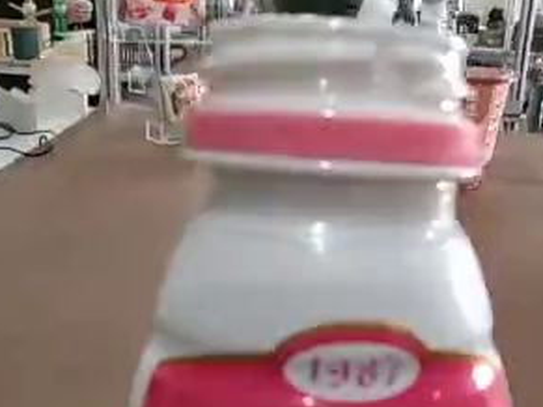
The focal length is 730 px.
Input: Depth to the spot at [387, 83], please.
Output: 0.087 m
Input: Now find how far the spot at [542, 230] is from the spot at [36, 323].
Output: 0.649 m
Input: how far away is the spot at [275, 252] from the camera in this shot
Output: 0.083 m
Input: Which is the more faraway one, the spot at [36, 323] or the spot at [542, 230]?
Output: the spot at [542, 230]
Input: How far away from the viewer does the spot at [103, 275] sit?
Output: 0.729 m
